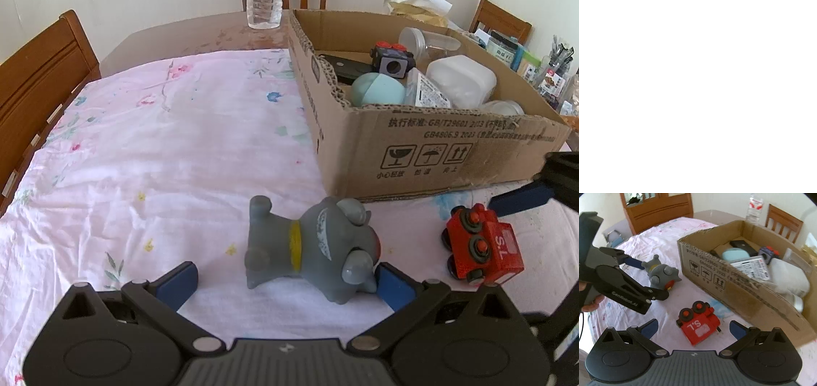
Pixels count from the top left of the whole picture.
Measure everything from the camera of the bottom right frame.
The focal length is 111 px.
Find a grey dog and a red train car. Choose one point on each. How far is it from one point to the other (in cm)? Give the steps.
Grey dog: pixel (661, 273), depth ~ 17.2 cm
Red train car: pixel (699, 324), depth ~ 13.4 cm
Offset across the image ~ 9.4 cm
Depth offset = 17.2 - 13.4 = 3.8 cm
Total distance = sqrt(offset across the image**2 + depth offset**2) = sqrt(9.4**2 + 3.8**2) = 10.1 cm
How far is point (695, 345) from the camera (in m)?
0.144
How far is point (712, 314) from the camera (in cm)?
14.3
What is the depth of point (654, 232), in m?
0.350
